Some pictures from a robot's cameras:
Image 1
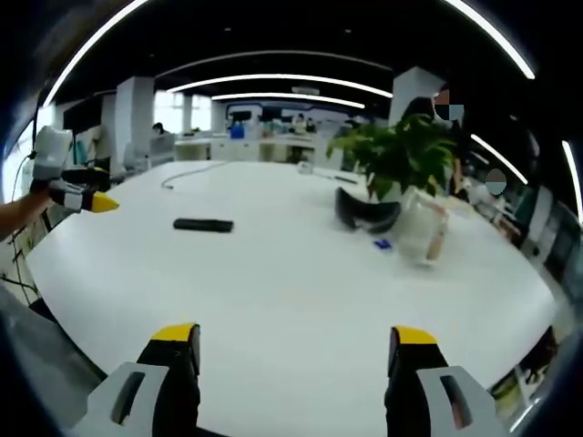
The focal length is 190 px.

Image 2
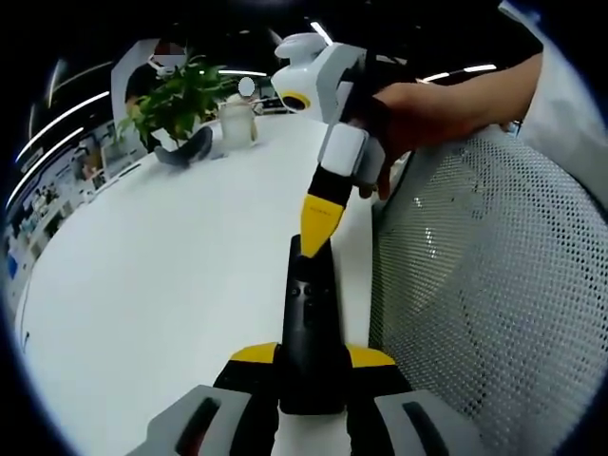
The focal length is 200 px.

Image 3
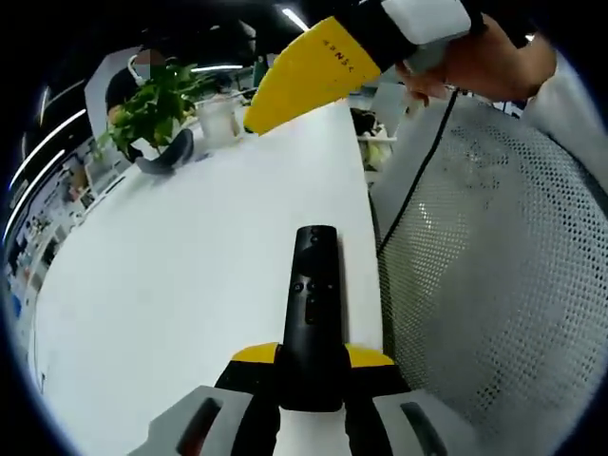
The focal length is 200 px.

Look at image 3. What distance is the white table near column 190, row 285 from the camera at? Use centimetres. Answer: Its depth is about 16.6 cm.
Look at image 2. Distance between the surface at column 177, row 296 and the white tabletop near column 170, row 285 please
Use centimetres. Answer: About 1.9 cm, straight-line.
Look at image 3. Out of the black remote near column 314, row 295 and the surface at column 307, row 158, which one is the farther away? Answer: The farther one is the surface at column 307, row 158.
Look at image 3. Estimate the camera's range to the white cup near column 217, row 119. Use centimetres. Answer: The depth is 38.5 cm.
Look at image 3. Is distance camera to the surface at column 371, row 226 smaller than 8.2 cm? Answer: no
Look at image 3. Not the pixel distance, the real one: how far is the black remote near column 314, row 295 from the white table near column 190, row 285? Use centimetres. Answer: About 12.8 cm.
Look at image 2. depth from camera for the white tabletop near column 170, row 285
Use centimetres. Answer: Its depth is about 15.9 cm.
